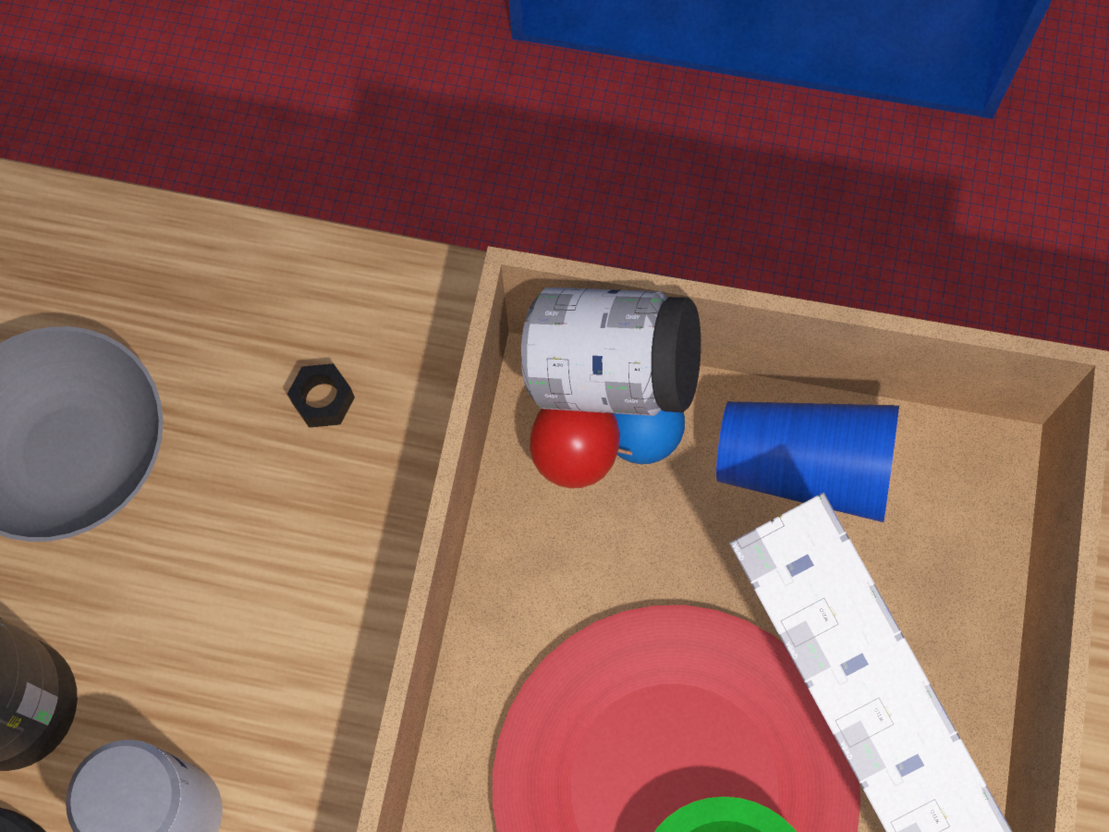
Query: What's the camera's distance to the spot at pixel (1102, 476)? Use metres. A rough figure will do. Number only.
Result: 0.95
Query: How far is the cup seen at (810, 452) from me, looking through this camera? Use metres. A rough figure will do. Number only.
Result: 0.97
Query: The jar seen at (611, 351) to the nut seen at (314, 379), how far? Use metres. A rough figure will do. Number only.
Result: 0.25
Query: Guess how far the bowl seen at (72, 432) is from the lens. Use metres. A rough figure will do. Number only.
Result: 1.09
